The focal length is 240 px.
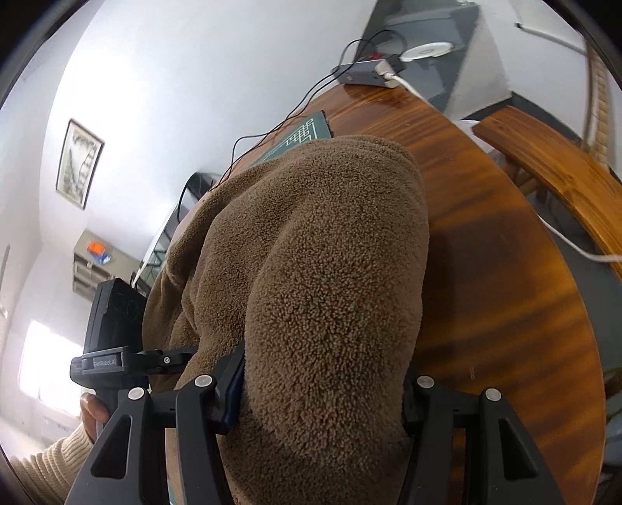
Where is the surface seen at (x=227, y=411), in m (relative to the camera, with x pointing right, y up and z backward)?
(-0.029, -0.047, -0.066)

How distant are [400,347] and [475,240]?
0.115 m

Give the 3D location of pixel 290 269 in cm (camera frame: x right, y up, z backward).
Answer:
(-0.8, 0.1, -8.5)

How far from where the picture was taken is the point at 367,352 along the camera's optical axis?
0.071 meters

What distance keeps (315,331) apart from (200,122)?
2226 millimetres

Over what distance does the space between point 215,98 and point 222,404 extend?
215.4 centimetres

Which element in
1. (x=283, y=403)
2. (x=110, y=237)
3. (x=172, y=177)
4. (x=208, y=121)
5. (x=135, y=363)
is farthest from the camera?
(x=110, y=237)

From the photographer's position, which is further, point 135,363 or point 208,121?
point 208,121

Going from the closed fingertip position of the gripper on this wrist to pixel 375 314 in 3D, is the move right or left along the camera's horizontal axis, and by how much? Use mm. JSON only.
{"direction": "right", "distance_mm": 19}

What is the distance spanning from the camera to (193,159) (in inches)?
73.12

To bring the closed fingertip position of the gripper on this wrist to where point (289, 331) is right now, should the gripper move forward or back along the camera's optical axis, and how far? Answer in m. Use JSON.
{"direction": "back", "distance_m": 0.053}

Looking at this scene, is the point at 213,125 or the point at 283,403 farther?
the point at 213,125

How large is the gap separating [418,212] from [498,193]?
0.107m

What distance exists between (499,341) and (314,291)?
0.375ft

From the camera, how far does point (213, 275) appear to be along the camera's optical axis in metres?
0.118

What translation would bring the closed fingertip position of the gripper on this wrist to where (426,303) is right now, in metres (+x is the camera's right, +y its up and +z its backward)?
(0.074, 0.016, -0.016)

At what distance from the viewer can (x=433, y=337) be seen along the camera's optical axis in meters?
0.131

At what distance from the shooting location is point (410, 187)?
0.106 metres

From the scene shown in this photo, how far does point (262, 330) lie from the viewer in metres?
0.080

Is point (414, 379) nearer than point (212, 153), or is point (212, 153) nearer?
point (414, 379)

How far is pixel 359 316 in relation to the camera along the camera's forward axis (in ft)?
0.246

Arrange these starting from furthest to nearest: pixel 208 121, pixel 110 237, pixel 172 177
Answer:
pixel 110 237 > pixel 172 177 > pixel 208 121

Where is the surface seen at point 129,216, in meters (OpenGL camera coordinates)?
(-2.213, 0.662, -2.199)

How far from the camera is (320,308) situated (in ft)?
0.251

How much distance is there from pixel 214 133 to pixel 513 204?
7.232 ft

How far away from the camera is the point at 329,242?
0.283 feet

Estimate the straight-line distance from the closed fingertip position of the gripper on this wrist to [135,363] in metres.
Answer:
0.135
